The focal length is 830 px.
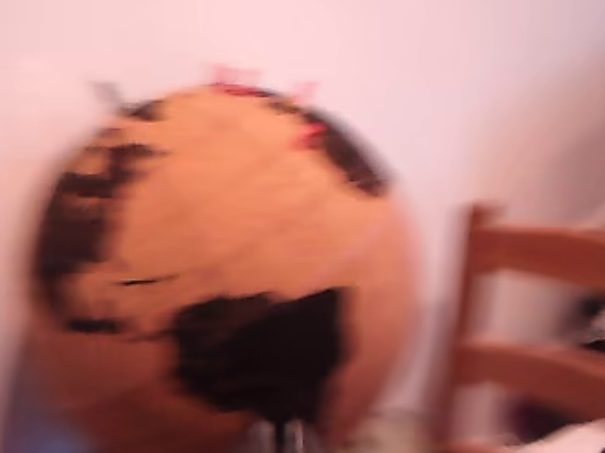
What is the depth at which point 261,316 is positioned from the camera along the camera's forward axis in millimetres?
425

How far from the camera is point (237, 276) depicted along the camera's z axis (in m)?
0.421

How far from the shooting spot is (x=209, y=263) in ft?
1.375

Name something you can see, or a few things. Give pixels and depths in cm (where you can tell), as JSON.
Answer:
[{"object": "globe", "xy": [224, 277], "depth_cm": 42.0}, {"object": "wooden chair", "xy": [550, 375]}]

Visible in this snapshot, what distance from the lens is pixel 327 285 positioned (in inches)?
17.08

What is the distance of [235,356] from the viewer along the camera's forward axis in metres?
0.426
